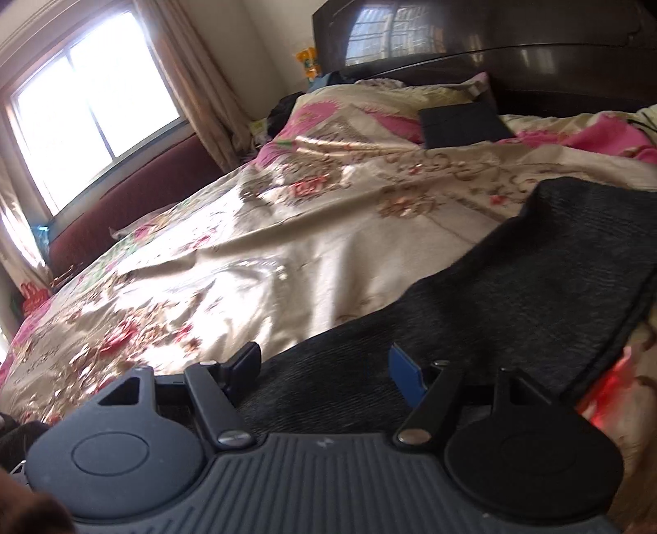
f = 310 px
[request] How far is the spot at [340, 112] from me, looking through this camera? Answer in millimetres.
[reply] The spot at [340, 112] lies at roughly 729 millimetres from the camera.
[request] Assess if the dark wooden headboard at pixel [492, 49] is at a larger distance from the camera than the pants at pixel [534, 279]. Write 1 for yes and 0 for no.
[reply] 1
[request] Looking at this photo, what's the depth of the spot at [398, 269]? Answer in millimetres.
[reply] The camera is separated from the spot at [398, 269] by 286 millimetres.
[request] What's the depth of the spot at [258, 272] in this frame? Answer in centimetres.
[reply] The spot at [258, 272] lies at roughly 38.7 centimetres from the camera.
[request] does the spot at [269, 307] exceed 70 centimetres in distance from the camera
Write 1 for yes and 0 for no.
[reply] 0
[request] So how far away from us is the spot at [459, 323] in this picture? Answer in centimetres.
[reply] Along the camera's viewing axis, the spot at [459, 323] is 19.5 centimetres out.
